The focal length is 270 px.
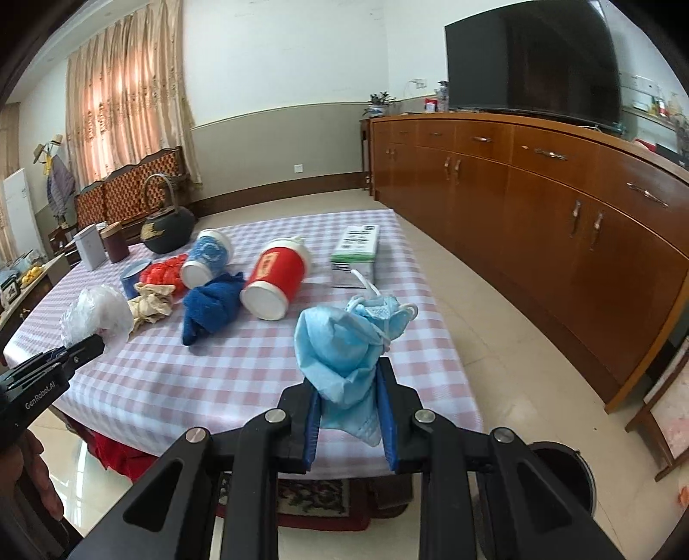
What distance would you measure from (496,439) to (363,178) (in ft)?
9.421

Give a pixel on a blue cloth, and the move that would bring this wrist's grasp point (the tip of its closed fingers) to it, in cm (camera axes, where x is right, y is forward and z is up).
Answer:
[207, 310], offset (-14.9, 12.3, 2.2)

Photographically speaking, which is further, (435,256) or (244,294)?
(435,256)

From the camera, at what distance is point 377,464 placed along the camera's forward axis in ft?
0.576

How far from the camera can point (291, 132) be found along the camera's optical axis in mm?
2176

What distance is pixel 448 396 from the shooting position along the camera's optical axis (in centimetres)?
19.0

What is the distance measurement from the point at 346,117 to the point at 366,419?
2779 mm

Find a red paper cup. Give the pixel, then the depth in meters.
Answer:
(276, 276), 0.270 meters

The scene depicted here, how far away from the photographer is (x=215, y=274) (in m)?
0.353

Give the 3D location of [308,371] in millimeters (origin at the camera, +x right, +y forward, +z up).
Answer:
(-15, 100, -29)

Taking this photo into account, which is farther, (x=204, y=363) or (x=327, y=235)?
(x=327, y=235)

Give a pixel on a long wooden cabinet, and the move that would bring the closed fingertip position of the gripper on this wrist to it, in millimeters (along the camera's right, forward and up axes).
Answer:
(560, 207), offset (690, 482, 327)

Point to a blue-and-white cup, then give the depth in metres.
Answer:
(207, 259), 0.340 metres

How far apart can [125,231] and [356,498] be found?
8.107 ft

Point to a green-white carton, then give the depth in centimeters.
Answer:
(358,254), 31.6 centimeters

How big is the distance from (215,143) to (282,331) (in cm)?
263.4

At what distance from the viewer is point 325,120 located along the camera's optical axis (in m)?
2.170

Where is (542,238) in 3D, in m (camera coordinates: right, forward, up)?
(0.686, 0.727, 0.208)

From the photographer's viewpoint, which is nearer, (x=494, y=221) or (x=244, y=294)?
(x=244, y=294)

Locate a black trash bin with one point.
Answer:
(563, 476)

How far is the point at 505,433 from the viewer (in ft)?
0.205

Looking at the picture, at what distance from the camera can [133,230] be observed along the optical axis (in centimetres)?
164.0

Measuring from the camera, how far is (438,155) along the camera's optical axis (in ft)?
3.944
